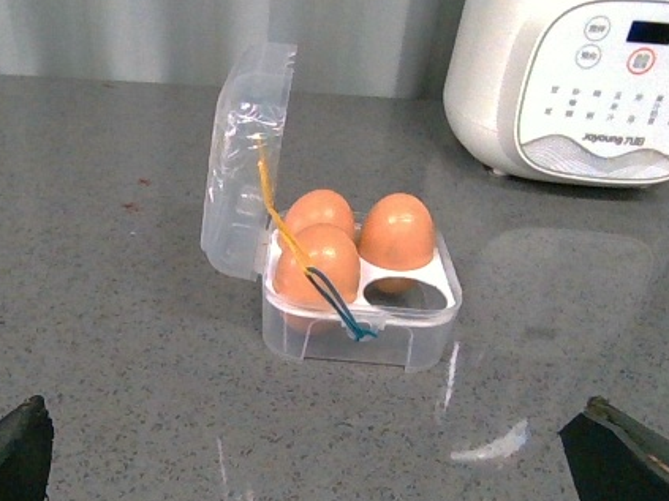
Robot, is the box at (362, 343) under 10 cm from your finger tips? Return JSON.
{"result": false}
